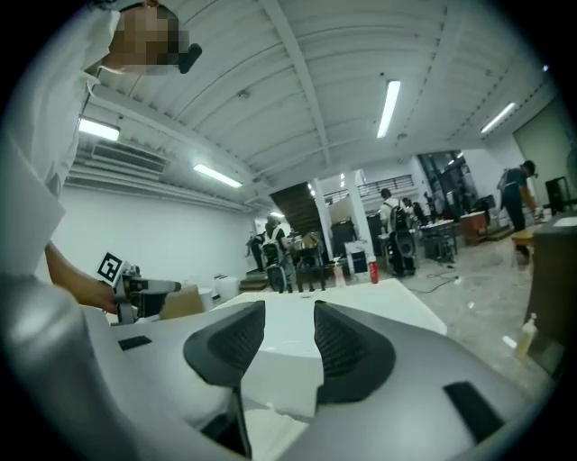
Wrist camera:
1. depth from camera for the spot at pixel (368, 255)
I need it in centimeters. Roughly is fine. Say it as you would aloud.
Two hundred forty-seven centimetres.
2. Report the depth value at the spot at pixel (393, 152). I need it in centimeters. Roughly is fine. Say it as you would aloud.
Two hundred fifty-five centimetres.
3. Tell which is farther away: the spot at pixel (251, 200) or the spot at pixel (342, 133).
The spot at pixel (251, 200).
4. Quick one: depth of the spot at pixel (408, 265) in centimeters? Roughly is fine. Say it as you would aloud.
Two hundred eleven centimetres.
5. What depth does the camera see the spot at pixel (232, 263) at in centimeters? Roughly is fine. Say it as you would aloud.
Three hundred ninety-six centimetres.
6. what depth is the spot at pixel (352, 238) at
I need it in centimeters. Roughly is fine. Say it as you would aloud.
Three hundred fifteen centimetres.
